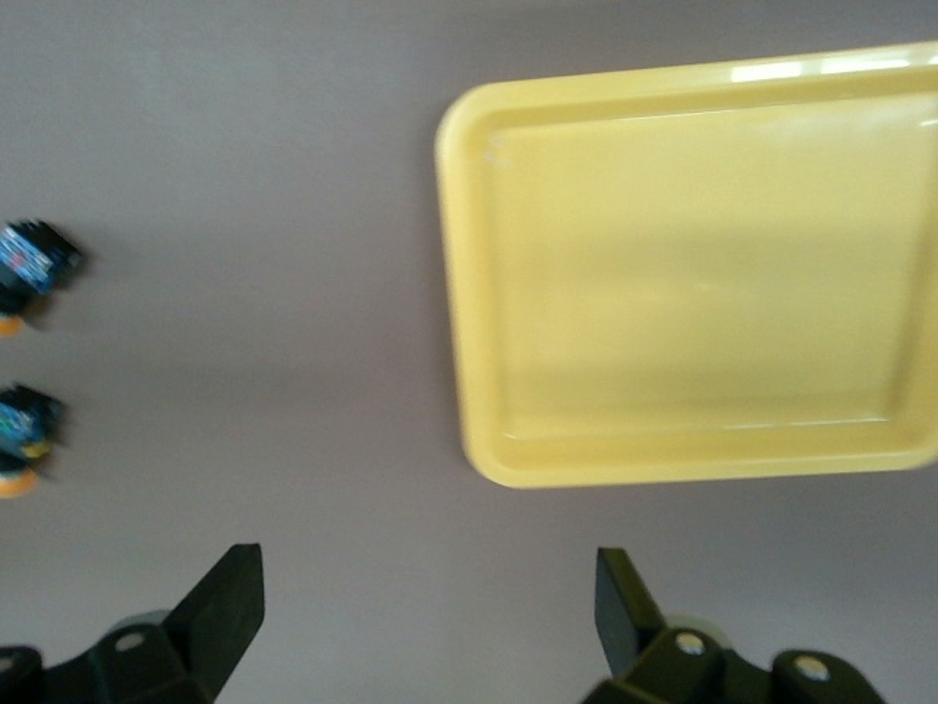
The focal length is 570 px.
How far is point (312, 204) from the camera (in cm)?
37.1
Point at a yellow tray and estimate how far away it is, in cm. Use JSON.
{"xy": [689, 263], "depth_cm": 37.1}
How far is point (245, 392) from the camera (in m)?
0.42
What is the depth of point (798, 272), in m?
0.37
